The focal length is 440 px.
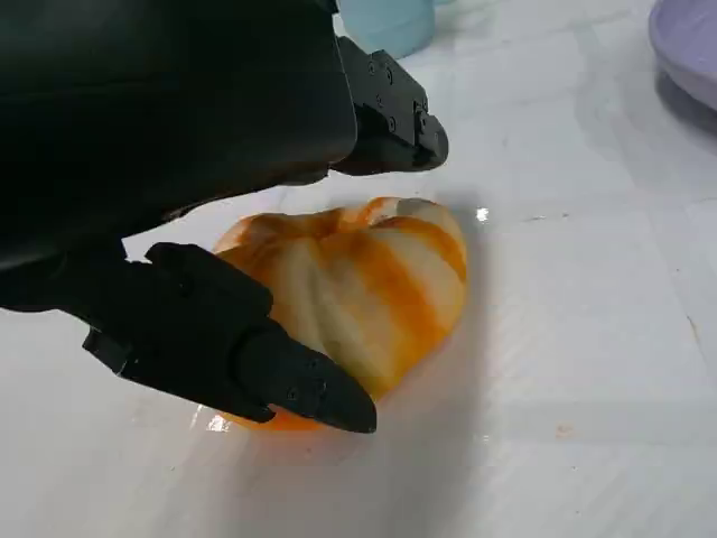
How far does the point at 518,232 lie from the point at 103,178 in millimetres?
159

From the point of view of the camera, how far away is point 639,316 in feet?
0.462

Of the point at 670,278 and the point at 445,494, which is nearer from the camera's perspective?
the point at 445,494

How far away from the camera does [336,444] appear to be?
0.146 meters

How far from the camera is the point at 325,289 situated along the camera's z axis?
0.136 meters

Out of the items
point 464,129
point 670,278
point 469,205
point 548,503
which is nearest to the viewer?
point 548,503

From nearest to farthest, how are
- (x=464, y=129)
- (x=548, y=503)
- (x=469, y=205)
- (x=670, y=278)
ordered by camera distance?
(x=548, y=503) < (x=670, y=278) < (x=469, y=205) < (x=464, y=129)

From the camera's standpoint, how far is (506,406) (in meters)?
0.136

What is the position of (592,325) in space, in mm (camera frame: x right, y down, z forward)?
(75, 18, 144)

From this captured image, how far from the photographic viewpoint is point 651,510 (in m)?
0.106

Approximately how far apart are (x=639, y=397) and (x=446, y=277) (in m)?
0.066

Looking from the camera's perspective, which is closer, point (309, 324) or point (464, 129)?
point (309, 324)

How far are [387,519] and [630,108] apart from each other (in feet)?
0.706

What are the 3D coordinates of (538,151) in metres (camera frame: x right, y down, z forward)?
(0.085, -0.058, 0.215)

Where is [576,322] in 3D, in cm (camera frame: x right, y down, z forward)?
(7.1, 1.7, 14.7)

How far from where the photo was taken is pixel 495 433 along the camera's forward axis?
0.131 m

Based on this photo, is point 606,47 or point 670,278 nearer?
point 670,278

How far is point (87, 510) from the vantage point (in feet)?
0.524

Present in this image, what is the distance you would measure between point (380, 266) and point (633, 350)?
0.270 ft

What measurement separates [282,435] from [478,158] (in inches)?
6.40

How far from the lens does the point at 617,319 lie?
5.62 inches

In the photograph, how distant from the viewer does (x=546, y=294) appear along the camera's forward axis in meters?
0.159

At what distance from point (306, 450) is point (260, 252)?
0.225 feet
